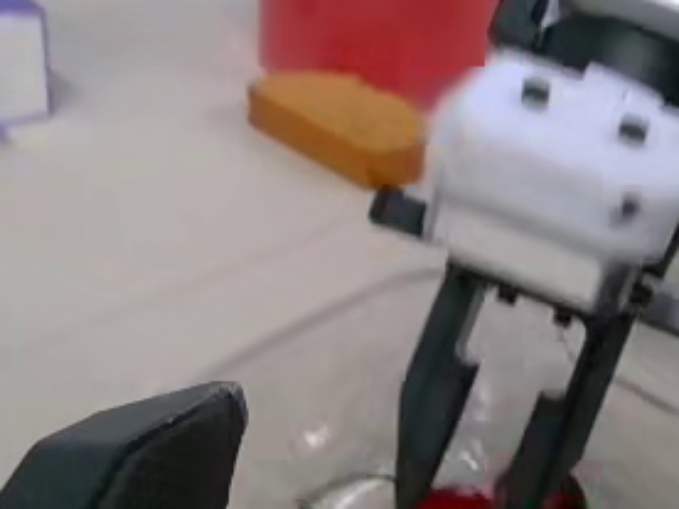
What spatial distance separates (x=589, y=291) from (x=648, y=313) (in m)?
0.04

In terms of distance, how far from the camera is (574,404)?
0.26 m

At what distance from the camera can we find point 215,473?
9.3cm

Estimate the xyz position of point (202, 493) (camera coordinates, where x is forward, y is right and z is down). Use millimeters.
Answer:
(90, -12, 22)

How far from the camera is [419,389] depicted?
0.884 ft

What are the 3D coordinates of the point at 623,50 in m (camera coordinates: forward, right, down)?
(0.234, 0.069, -0.050)

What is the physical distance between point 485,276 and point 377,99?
347 millimetres

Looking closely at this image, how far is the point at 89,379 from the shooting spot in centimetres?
36.2

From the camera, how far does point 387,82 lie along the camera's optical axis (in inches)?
24.25

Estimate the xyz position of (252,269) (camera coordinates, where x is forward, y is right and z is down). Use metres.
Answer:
(0.445, -0.037, 0.007)

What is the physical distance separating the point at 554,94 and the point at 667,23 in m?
0.05

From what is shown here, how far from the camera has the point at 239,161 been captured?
1.795 ft

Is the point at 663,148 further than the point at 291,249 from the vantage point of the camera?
No

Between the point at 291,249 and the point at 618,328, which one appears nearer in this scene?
the point at 618,328

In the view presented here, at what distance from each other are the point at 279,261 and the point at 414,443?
19.3 centimetres

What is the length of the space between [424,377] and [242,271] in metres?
0.19

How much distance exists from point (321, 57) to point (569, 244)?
0.44 metres

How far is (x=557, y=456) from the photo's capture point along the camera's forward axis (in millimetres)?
263

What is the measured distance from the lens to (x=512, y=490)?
0.27 meters

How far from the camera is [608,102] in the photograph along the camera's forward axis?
207 millimetres
